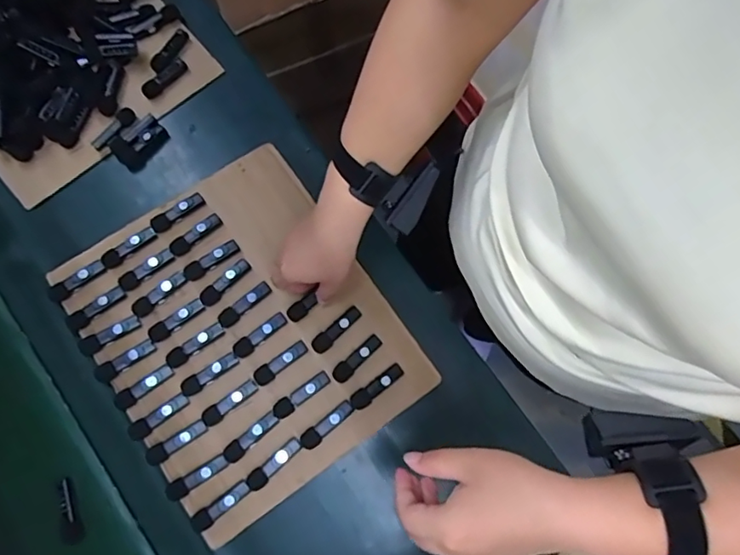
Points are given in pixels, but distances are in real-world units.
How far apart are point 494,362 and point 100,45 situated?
1.011 metres

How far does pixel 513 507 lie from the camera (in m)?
0.351

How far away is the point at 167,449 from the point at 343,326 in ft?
0.723

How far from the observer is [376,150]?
45.4 cm

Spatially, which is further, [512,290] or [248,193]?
[248,193]

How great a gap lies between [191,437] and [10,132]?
416 millimetres

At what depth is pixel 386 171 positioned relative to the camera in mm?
466

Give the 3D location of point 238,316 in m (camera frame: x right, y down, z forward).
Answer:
(-0.144, 0.043, 0.594)

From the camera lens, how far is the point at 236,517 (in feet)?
1.806

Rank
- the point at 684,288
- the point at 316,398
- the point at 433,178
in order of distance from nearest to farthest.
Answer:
the point at 684,288, the point at 433,178, the point at 316,398

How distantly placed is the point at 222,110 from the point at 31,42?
22.0 centimetres

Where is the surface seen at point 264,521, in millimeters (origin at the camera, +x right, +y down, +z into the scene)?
(-111, 257, 569)

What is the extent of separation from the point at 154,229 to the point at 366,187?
11.03 inches

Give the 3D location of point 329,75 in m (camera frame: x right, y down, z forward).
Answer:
(-0.076, -0.386, 1.032)

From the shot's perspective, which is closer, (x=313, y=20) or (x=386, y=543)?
(x=386, y=543)

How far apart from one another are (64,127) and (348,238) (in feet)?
1.298

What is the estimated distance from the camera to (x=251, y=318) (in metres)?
0.597

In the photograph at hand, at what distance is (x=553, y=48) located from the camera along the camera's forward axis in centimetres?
24.6

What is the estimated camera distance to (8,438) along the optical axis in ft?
2.191

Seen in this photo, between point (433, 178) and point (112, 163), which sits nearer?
point (433, 178)

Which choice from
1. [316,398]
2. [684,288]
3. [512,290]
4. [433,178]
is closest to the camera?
[684,288]

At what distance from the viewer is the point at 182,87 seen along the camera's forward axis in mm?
685

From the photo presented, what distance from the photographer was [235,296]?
1.970 ft
